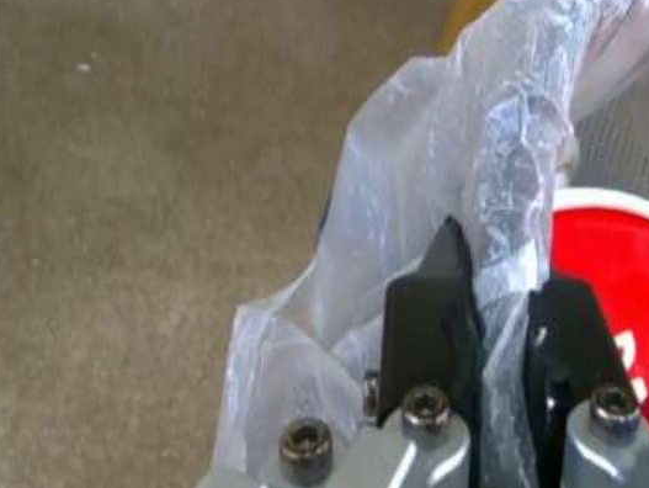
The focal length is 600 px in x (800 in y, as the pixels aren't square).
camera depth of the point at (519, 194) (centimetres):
11.6
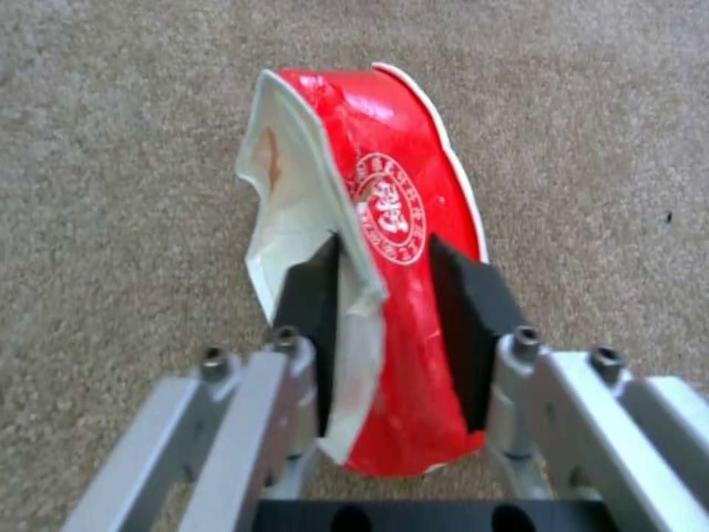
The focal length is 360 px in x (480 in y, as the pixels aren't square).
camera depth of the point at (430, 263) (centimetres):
13.5
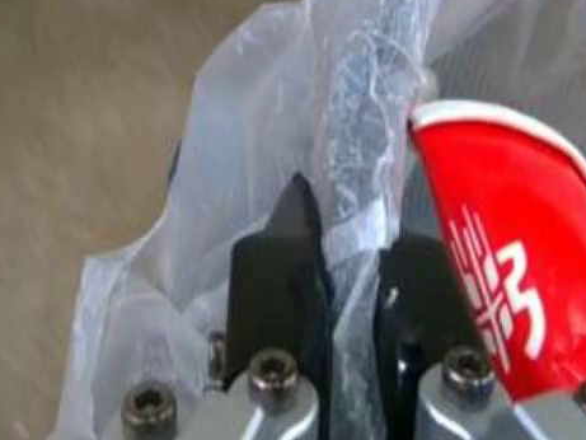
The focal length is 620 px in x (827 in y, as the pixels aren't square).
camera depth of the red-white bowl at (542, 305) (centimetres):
14.0
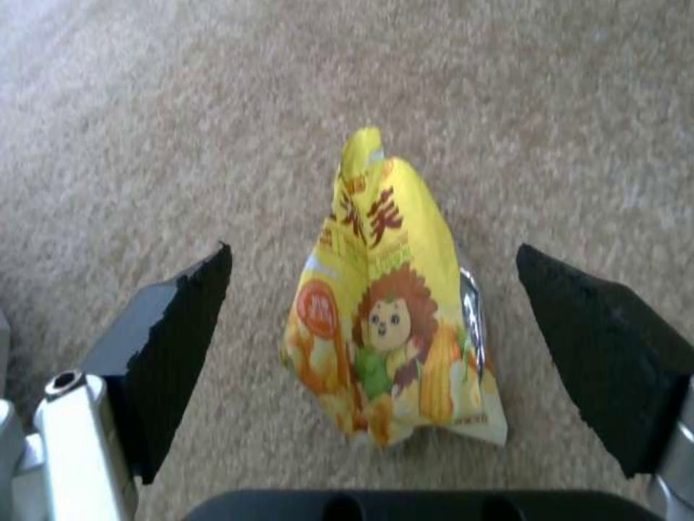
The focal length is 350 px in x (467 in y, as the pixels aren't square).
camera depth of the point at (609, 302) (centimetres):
8.4
